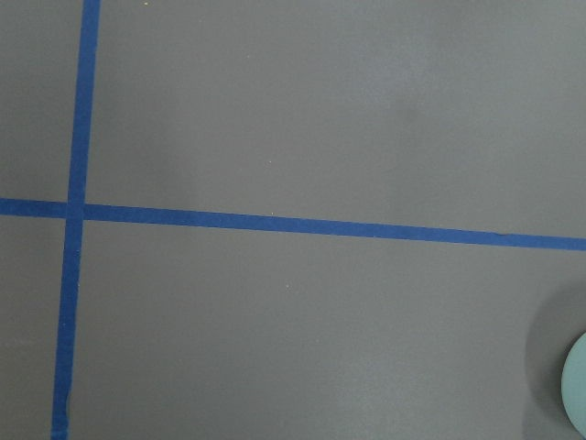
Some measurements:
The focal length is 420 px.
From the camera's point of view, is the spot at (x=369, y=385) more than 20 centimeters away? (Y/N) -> Y.
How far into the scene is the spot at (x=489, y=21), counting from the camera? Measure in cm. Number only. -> 32.9
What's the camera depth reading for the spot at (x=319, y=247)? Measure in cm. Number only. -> 29.9
